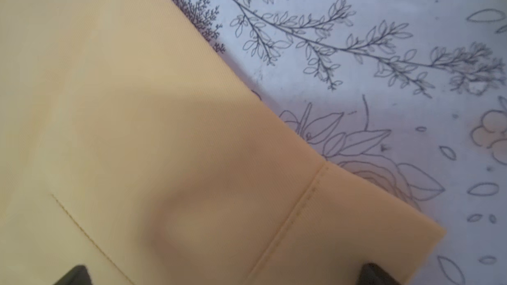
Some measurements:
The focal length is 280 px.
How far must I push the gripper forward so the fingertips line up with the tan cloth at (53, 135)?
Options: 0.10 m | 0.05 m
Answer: 0.05 m
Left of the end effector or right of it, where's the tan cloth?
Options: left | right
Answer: left
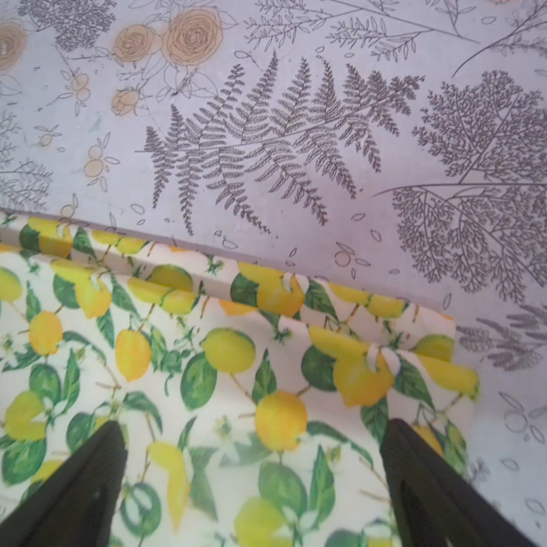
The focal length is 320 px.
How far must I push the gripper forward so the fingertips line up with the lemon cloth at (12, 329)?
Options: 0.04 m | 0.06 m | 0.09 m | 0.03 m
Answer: 0.09 m
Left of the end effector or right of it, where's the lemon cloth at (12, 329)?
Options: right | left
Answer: left
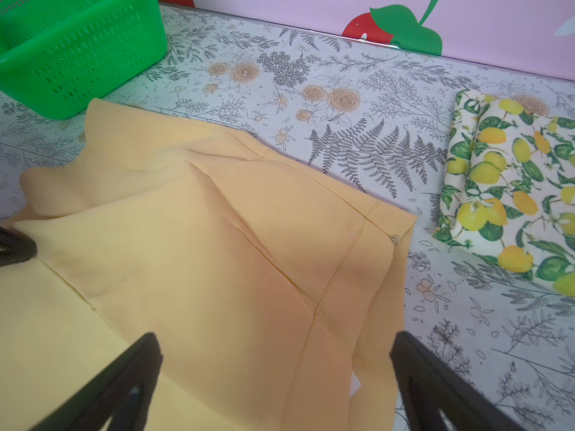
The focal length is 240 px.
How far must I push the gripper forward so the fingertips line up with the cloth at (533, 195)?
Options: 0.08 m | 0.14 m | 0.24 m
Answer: 0.14 m
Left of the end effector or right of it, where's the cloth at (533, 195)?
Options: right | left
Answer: right
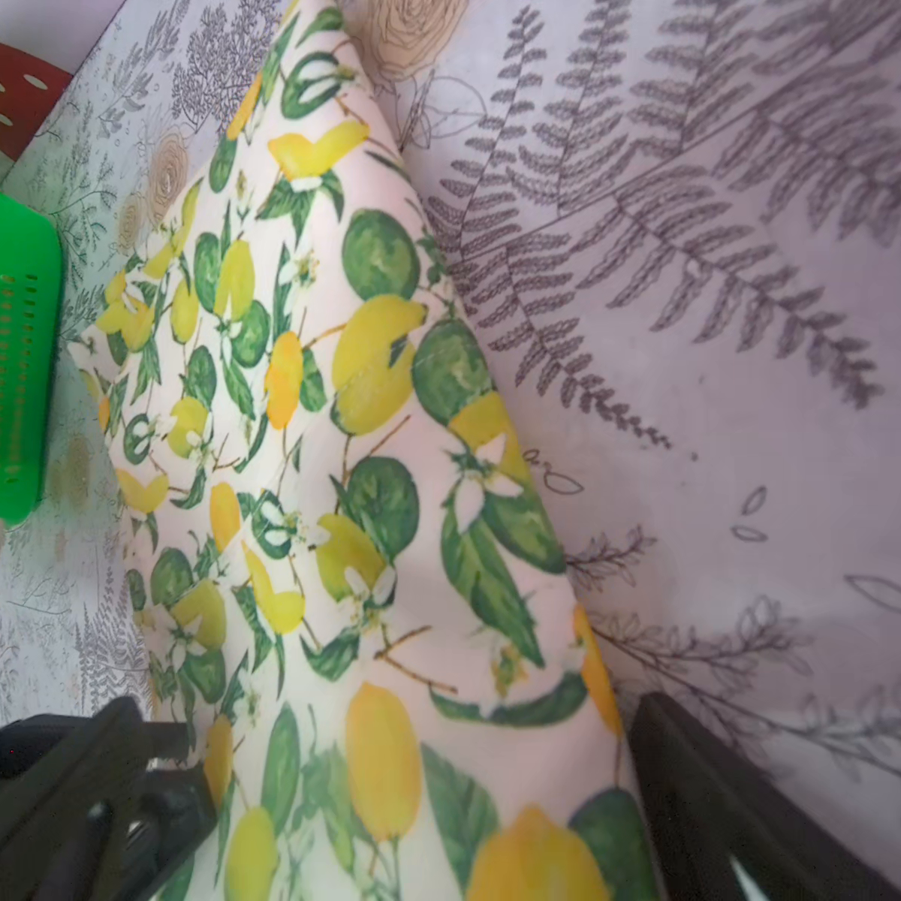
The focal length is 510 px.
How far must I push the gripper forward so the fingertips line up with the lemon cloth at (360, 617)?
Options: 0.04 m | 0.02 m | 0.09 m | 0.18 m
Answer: 0.02 m
